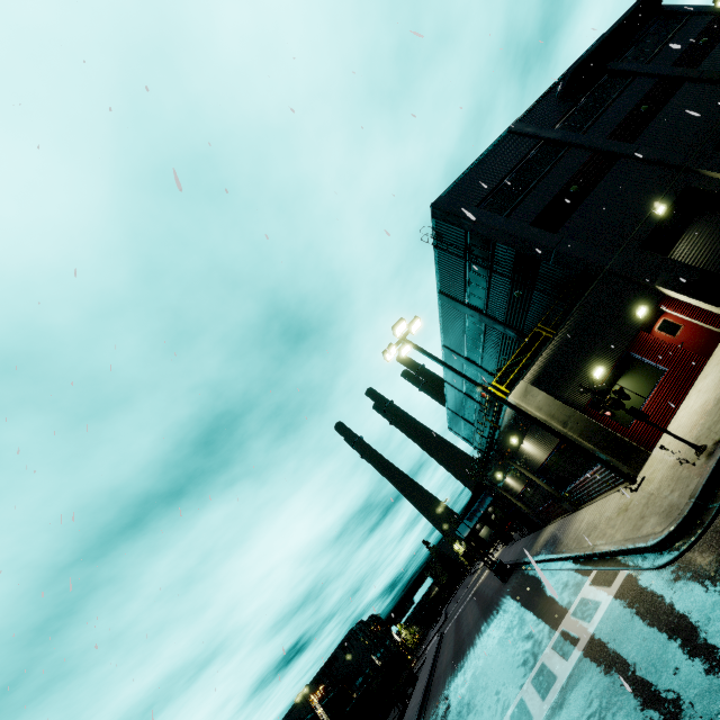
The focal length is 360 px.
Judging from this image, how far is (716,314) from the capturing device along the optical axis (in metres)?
14.6

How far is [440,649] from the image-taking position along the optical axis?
40.3 m

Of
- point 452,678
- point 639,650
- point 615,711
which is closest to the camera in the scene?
point 615,711

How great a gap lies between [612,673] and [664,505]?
4028 millimetres

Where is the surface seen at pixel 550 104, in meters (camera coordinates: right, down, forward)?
(12.69, -17.03, 23.95)

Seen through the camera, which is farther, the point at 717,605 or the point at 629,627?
the point at 629,627

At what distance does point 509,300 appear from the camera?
23406 mm

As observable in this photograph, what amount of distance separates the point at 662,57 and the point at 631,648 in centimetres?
3376

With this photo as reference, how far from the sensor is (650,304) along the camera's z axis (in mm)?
15477

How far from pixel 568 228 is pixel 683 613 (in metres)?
17.5

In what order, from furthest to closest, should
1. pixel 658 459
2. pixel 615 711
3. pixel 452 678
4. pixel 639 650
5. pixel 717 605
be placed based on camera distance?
pixel 452 678
pixel 658 459
pixel 639 650
pixel 615 711
pixel 717 605

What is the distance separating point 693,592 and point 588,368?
33.1ft

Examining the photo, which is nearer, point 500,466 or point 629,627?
point 629,627

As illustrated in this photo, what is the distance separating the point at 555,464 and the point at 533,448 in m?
1.26

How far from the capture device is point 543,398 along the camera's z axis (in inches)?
565

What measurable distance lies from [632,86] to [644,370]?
20718mm

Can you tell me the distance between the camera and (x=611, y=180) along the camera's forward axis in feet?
63.8

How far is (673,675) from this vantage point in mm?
5258

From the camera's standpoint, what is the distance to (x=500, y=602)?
936 inches

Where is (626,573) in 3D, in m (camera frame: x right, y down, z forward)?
(6.64, 5.32, 8.98)

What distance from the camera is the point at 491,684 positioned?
13438mm

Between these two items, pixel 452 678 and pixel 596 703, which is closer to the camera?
pixel 596 703

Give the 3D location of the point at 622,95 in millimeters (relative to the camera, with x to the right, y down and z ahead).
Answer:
(16566, -16708, 22703)
